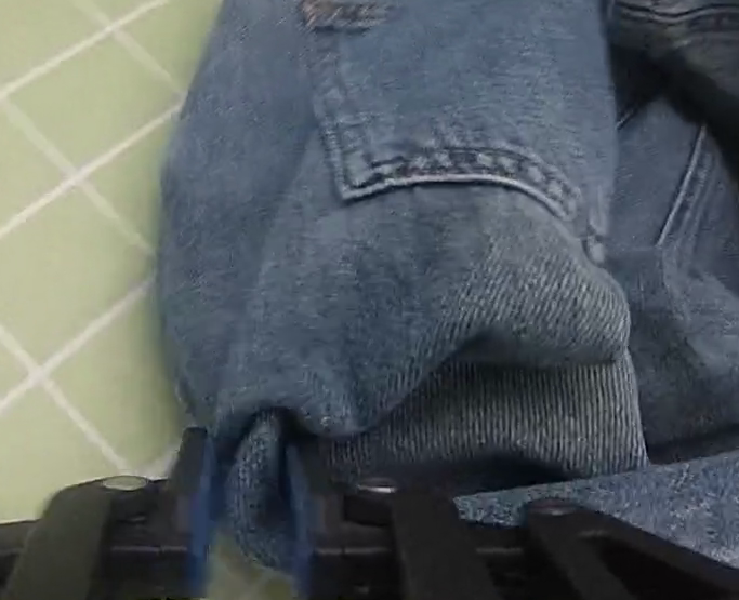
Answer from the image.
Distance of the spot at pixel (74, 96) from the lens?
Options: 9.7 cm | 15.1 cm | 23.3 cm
23.3 cm
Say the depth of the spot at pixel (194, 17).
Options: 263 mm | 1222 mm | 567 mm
263 mm
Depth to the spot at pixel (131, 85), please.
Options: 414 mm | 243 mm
243 mm
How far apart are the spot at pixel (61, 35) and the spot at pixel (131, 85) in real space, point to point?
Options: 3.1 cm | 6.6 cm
3.1 cm
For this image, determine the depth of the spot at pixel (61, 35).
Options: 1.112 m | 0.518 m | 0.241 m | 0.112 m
0.241 m
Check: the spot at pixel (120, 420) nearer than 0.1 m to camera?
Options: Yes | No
No
